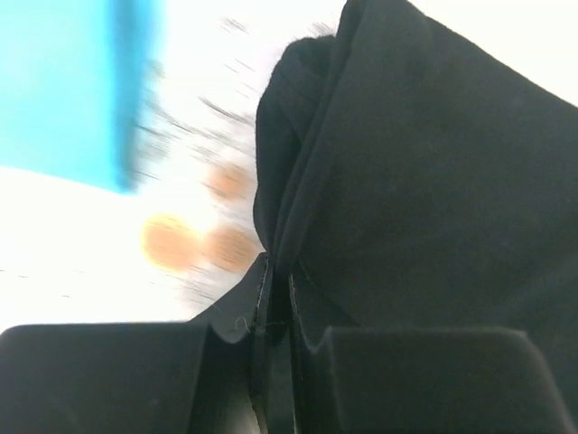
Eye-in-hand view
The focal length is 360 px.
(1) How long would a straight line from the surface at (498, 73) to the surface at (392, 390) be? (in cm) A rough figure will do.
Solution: About 16 cm apart.
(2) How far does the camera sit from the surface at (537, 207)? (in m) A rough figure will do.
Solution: Its depth is about 0.17 m.
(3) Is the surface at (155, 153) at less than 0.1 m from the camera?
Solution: No.
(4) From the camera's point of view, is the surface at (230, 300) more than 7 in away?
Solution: No.
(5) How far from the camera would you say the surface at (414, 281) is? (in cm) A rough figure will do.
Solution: Estimated at 17 cm.
